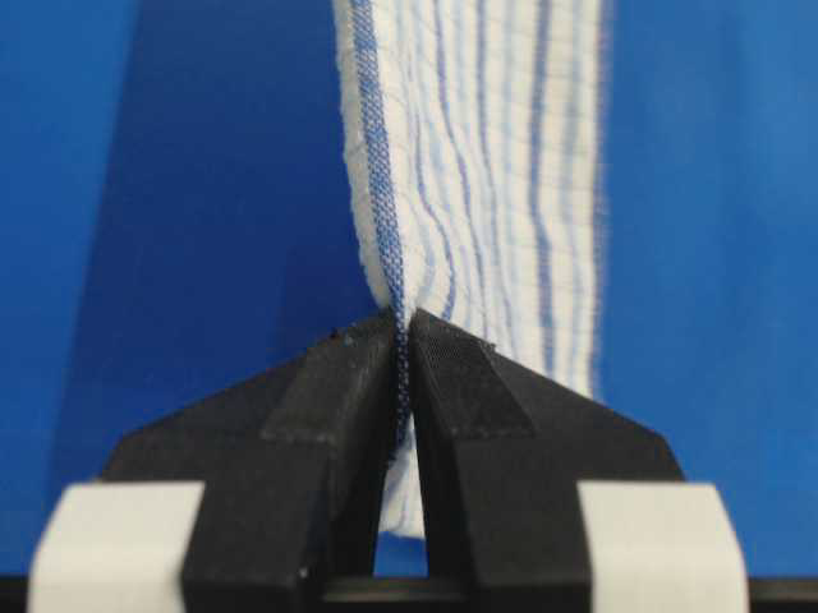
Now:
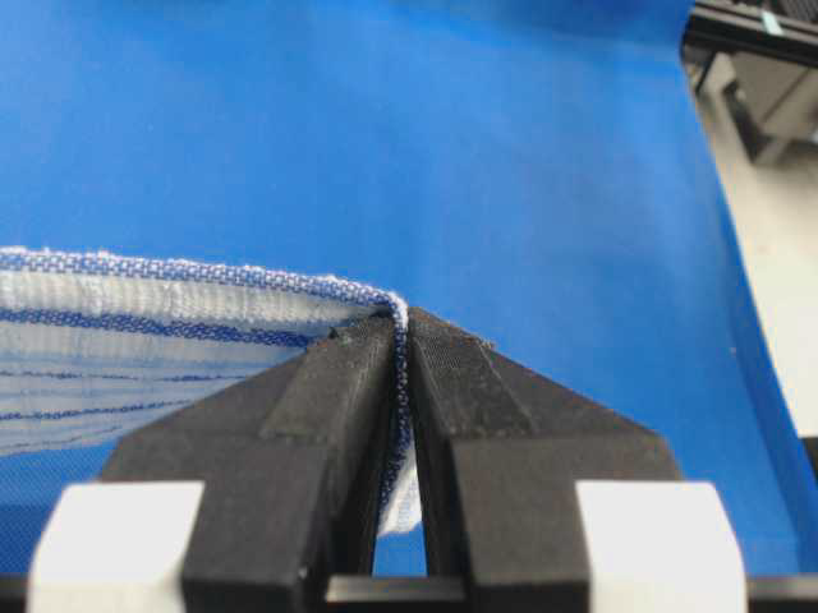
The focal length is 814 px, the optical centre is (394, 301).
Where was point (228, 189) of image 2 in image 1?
out of view
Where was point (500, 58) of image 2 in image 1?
out of view
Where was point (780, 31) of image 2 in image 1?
out of view
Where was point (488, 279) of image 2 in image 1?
out of view
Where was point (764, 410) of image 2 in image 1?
out of view
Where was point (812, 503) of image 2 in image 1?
out of view
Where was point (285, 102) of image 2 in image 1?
out of view
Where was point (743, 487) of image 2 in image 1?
out of view
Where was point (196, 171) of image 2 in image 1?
out of view
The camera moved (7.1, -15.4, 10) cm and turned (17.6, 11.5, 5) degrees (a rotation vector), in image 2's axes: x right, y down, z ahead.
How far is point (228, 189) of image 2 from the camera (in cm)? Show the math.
Same point in image 1: out of view, so can't triangulate
Estimated depth ~ 34.3 cm
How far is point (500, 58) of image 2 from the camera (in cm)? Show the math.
Same point in image 1: out of view, so can't triangulate
Estimated depth ~ 43.0 cm
